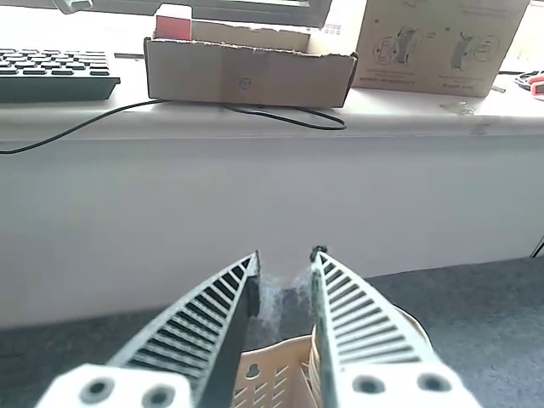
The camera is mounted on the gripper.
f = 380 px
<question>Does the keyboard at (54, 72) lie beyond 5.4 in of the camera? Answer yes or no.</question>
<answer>yes</answer>
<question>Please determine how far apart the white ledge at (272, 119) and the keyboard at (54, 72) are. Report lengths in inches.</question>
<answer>around 7.3 in</answer>
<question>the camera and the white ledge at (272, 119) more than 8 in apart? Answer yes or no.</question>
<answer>yes</answer>
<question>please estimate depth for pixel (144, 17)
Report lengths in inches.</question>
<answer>around 24.3 in</answer>
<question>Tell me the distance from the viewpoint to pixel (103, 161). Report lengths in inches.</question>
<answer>around 14.7 in</answer>
